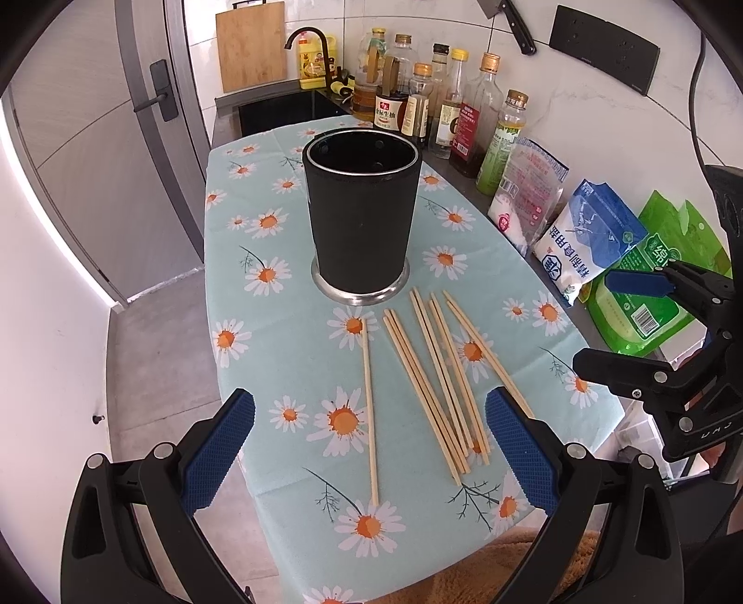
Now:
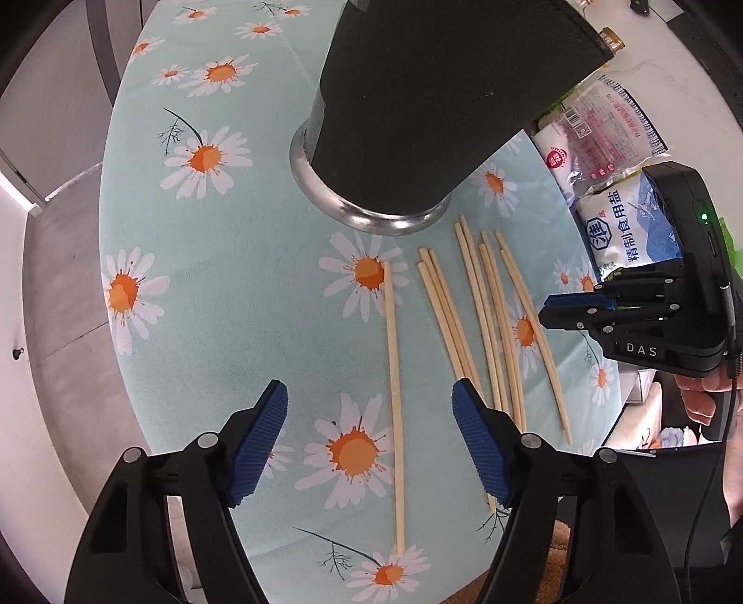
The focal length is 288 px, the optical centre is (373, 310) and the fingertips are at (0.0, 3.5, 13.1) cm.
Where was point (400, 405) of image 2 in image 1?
[371, 395]
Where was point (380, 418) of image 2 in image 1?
[359, 401]
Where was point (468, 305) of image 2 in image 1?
[419, 338]
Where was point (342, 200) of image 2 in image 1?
[337, 290]
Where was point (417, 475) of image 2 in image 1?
[385, 441]
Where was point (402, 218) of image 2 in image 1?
[371, 294]
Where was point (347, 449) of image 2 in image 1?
[339, 418]
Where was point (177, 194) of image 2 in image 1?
[253, 293]
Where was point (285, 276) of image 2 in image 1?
[311, 330]
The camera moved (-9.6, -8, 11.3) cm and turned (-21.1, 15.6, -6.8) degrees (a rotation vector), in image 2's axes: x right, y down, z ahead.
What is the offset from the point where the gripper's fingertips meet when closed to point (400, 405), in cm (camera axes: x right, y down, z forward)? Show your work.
Same point in image 1: (371, 395)
Lens distortion: small
Corrected for the turn = (371, 395) rotated by (21.1, -15.6, 6.8) degrees = (287, 282)
Shift in y = 282 - 405 = -123 px
Pixels from centre = 282 - 310 = -28 px
Depth = (focal length × move down - pixels from centre × move ahead) / shift = (288 × (-8) - (-28) × 11.3) / (-123) = (-2304 - (-316.4)) / (-123) = -1987.6 / (-123) = 16.2 cm
Right of the camera ≈ 1.6 cm
Down from the camera ≈ 5.5 cm
From the fingertips = (right, down, depth) - fingertips = (1.6, 5.5, 16.2) - (0.0, 3.5, 13.1) = (1.6, 2.0, 3.1) cm
Would closing now pinch that exact spot? no
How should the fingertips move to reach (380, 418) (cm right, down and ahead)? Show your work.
Same point in image 1: (359, 401)
Lens distortion: small
Corrected for the turn = (359, 401) rotated by (21.1, -15.6, 6.8) degrees = (274, 286)
Shift in y = 286 - 418 = -132 px
Pixels from centre = 286 - 310 = -24 px
Depth = (focal length × move down - pixels from centre × move ahead) / shift = (288 × (-8) - (-24) × 11.3) / (-132) = (-2304 - (-271.2)) / (-132) = -2032.8 / (-132) = 15.4 cm
Right of the camera ≈ 0.4 cm
Down from the camera ≈ 6.0 cm
From the fingertips = (right, down, depth) - fingertips = (0.4, 6.0, 15.4) - (0.0, 3.5, 13.1) = (0.4, 2.5, 2.3) cm
Would closing now pinch that exact spot? no
